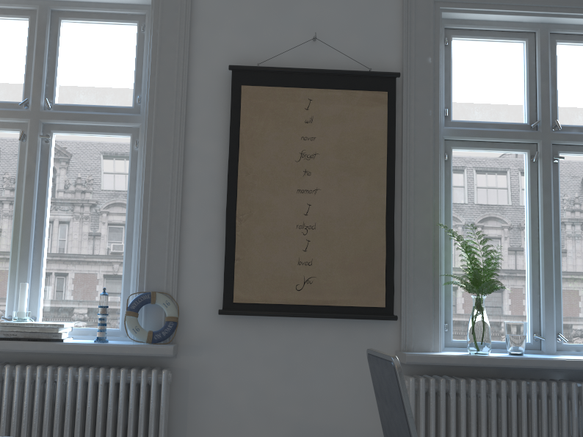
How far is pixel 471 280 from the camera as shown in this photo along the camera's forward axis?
2.86m

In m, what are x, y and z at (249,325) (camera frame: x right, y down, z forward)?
(-0.19, 0.48, 2.87)

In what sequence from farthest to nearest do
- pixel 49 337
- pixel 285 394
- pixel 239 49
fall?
pixel 239 49, pixel 285 394, pixel 49 337

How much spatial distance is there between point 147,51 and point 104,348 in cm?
141

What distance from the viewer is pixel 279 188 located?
293 centimetres

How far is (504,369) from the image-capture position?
2.90 meters

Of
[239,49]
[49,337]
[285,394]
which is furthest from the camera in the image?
[239,49]

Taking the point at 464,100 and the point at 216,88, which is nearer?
the point at 216,88

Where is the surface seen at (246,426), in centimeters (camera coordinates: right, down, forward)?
(-20, 91, 281)

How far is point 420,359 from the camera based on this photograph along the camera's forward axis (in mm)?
2727

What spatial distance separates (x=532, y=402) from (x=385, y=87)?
1.52m

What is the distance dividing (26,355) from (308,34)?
1.94 metres

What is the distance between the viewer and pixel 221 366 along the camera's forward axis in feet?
9.32

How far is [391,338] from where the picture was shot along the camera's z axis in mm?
2916

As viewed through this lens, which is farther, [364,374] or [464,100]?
[464,100]

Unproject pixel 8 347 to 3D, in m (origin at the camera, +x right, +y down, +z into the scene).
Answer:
(-1.16, 0.53, 2.60)

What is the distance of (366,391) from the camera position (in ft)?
9.44

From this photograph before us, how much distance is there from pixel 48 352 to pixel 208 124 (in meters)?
1.23

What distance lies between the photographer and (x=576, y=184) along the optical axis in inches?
126

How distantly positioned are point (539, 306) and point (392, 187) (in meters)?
0.90

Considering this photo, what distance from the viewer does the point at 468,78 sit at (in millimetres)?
3246

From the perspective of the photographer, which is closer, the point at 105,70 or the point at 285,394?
the point at 285,394

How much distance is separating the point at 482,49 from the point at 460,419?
1.77m
